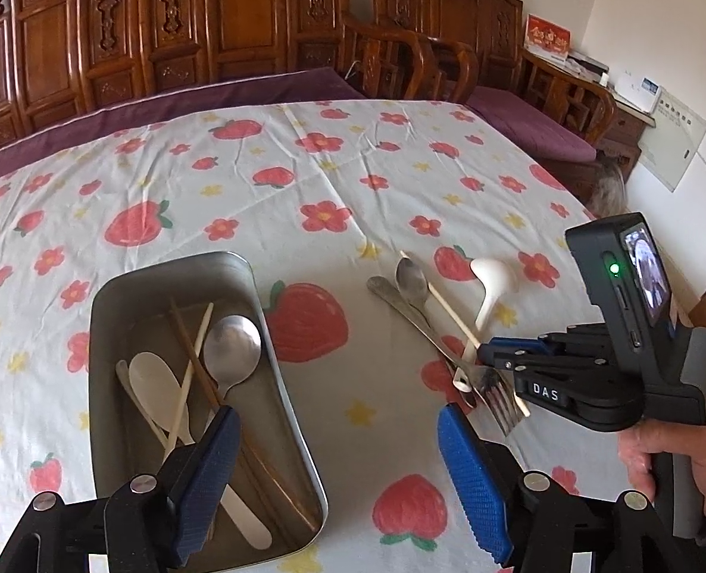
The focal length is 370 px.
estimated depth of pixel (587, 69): 1.30 meters
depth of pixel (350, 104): 0.63 meters
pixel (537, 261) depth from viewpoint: 0.39 meters
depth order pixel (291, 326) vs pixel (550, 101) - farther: pixel (550, 101)
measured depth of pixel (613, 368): 0.16 meters
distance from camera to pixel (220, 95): 0.92 meters
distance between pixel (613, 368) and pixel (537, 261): 0.25 meters
